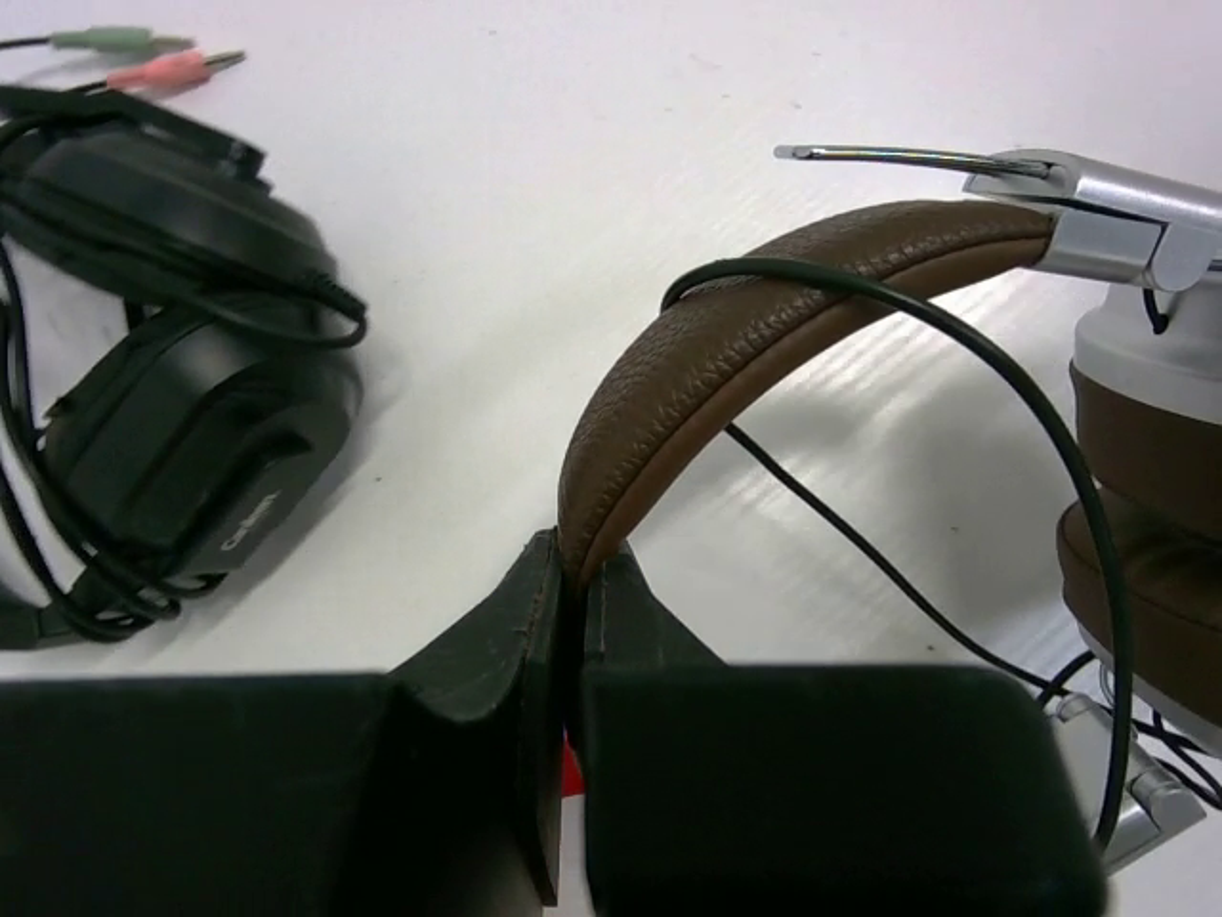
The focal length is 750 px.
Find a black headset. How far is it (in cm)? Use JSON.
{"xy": [184, 447], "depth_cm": 18.5}
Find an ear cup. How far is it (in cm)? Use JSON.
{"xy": [1173, 568], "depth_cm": 14.5}
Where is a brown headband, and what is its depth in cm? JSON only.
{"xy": [732, 339], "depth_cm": 10.4}
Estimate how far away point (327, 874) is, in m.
0.034
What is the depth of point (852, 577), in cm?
23.2
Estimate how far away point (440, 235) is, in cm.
25.6
